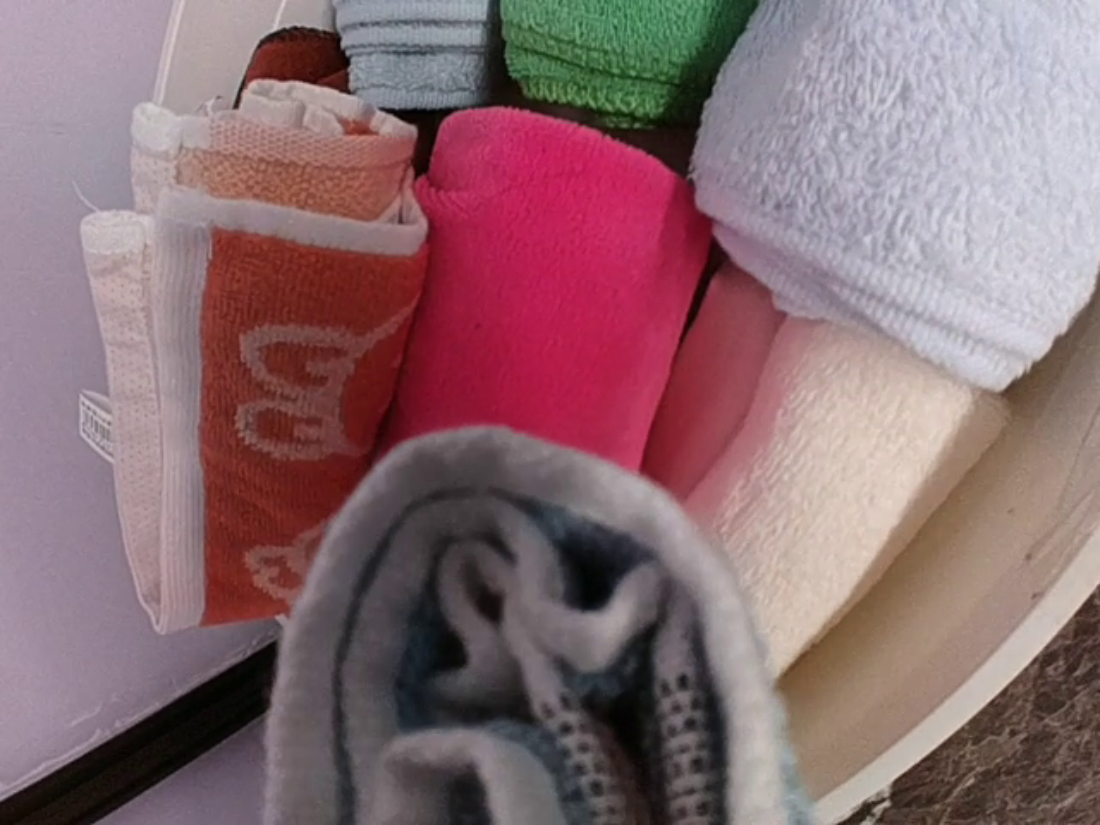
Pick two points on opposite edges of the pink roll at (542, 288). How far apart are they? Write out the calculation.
True span ≈ 6.0 cm
Endpoints: (426, 274), (690, 307)
Span in the image = sqrt((690 - 426)^2 + (307 - 274)^2) = 266 px
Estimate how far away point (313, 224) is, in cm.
9.9
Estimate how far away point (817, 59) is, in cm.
7.0
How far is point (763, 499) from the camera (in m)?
0.110
